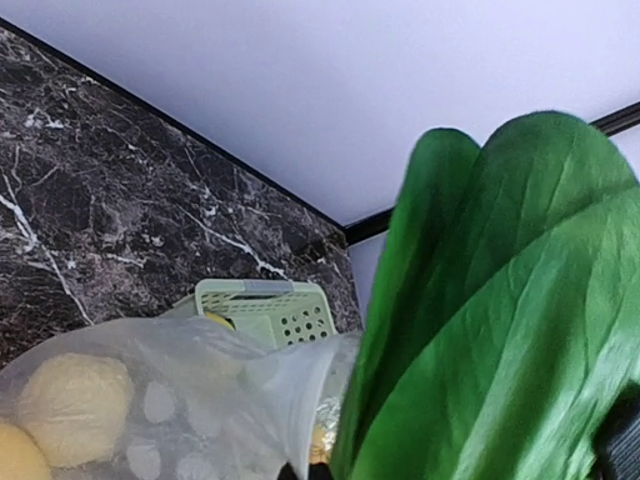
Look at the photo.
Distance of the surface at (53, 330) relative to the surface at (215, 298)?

146 millimeters.

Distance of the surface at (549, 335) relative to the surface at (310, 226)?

651 millimeters.

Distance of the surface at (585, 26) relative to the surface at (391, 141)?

363 millimeters.

